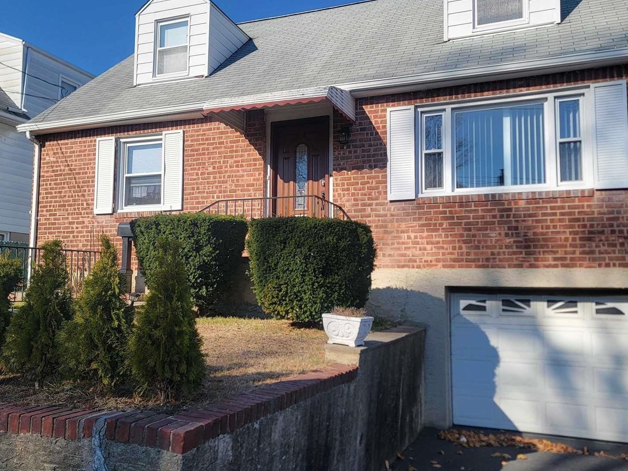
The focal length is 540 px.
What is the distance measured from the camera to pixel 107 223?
10192mm

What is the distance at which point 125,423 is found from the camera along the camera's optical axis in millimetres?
2944

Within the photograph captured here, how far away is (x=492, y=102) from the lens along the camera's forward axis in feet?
26.1

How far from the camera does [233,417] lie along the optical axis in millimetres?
3154

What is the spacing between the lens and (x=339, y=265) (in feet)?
22.3

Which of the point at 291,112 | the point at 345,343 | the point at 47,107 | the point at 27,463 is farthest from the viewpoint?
the point at 47,107

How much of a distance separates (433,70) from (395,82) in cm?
57

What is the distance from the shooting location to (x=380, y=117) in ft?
28.0

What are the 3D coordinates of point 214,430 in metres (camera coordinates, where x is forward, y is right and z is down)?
(2.99, -0.55, 1.08)

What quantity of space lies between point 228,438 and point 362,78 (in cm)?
662

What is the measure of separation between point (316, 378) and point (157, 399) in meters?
1.37

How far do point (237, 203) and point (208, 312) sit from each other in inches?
80.2

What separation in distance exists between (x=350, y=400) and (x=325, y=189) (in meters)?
4.83

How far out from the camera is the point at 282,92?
811 centimetres

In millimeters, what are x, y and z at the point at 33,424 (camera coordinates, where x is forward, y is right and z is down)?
(3205, -1671, 1123)

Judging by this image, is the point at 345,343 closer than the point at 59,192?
Yes

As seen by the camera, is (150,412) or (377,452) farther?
(377,452)

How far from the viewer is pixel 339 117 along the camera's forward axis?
879cm

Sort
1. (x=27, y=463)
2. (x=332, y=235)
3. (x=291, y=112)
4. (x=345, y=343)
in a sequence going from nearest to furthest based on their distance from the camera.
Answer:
1. (x=27, y=463)
2. (x=345, y=343)
3. (x=332, y=235)
4. (x=291, y=112)

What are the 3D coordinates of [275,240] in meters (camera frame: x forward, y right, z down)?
(7.05, -0.50, 0.06)

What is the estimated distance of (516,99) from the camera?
780cm

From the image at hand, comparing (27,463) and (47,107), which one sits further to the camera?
(47,107)

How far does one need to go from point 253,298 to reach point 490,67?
4977mm
